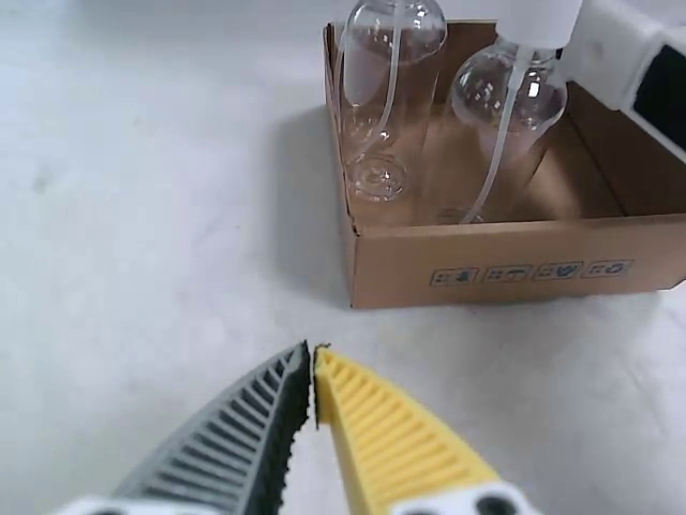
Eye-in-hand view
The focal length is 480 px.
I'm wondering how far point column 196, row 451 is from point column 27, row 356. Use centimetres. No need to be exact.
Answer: 16
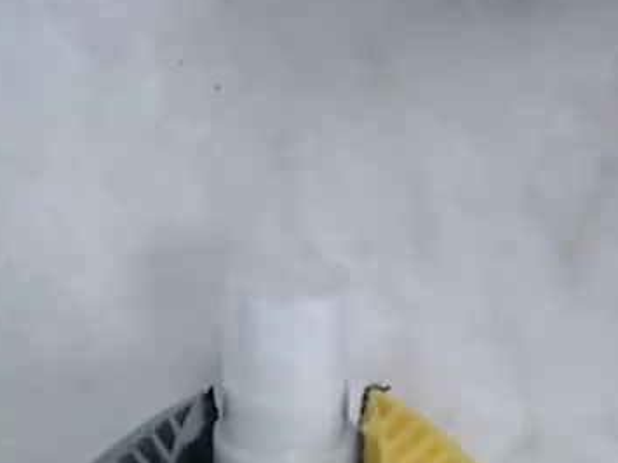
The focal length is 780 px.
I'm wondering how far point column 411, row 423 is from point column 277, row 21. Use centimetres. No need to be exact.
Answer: 8
